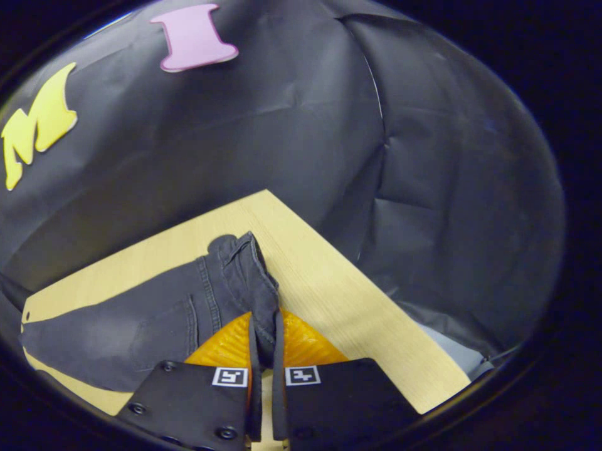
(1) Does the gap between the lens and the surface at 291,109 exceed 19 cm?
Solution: yes
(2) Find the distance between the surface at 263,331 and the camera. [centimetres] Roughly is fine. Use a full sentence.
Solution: From where the picture was taken, the surface at 263,331 is about 11 cm away.
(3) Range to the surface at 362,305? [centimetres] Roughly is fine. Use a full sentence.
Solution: In this image, the depth of the surface at 362,305 is roughly 19 cm.
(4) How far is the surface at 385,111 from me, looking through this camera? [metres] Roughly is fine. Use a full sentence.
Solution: The surface at 385,111 lies at roughly 0.48 m from the camera.
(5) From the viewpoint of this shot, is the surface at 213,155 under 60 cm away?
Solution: yes
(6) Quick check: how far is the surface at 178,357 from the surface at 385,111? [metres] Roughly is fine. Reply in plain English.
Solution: Straight-line distance, the surface at 178,357 to the surface at 385,111: 0.74 m.
